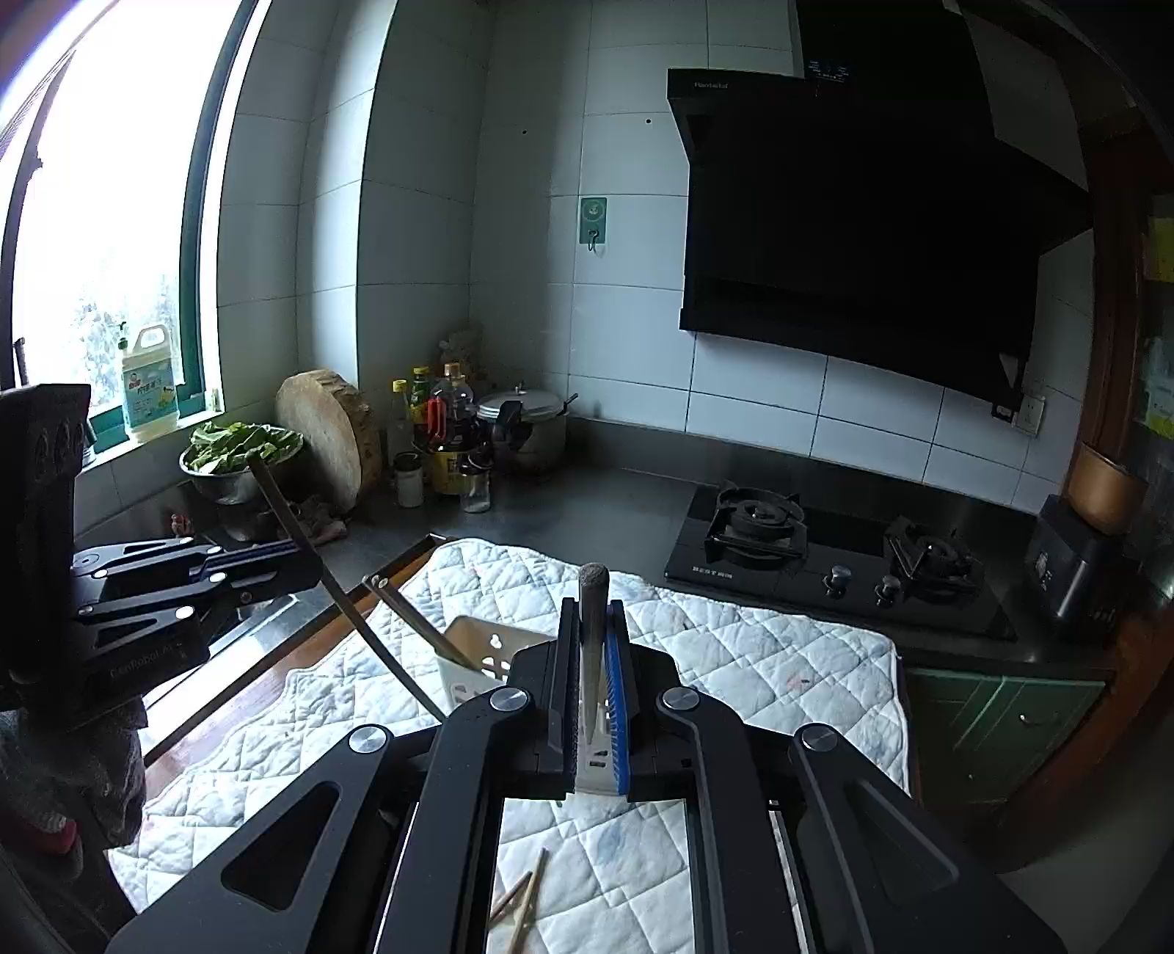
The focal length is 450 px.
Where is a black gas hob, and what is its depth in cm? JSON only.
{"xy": [752, 541], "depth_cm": 82.1}
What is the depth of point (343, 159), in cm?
68.4
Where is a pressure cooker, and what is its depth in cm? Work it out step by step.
Pixel: (527, 419)
Edges: (513, 472), (530, 388)
Apparent span = sqrt((530 - 513)^2 + (472 - 388)^2) = 86 px
Physical span: about 20.6 cm
Distance = focal length * physical span / apparent span = 450 * 20.6 / 86 = 107.8 cm
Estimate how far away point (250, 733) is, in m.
0.34
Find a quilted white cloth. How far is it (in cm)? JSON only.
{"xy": [617, 869], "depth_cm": 28.4}
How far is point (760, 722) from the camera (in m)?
0.43
